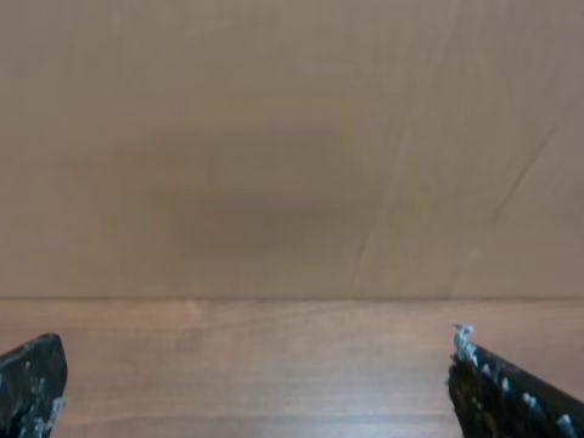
1. What depth does the camera see pixel x=3, y=74 at in m?
0.313 m
2. Find the distance between pixel x=169, y=140 and the camera. (Unit: m)
0.376 m
3. How far off is pixel x=364, y=341 from whoever took this picture in m?
0.571 m
